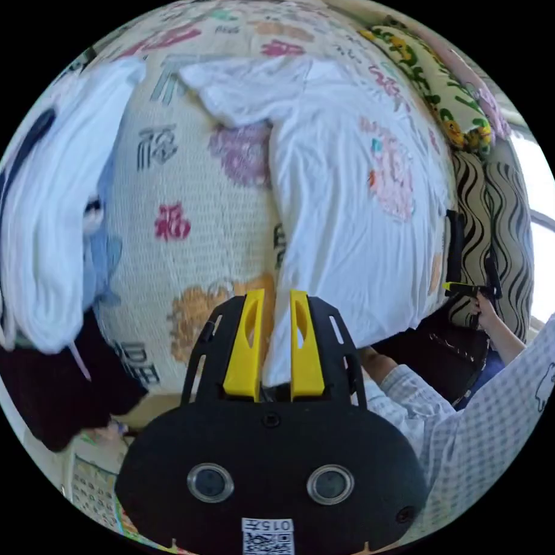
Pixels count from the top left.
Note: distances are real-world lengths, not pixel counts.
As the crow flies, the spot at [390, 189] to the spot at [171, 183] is 370 millimeters.
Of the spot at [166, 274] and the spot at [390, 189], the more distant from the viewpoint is the spot at [390, 189].
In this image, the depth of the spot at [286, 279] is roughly 228 millimeters.
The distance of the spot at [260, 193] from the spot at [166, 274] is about 151 millimeters.
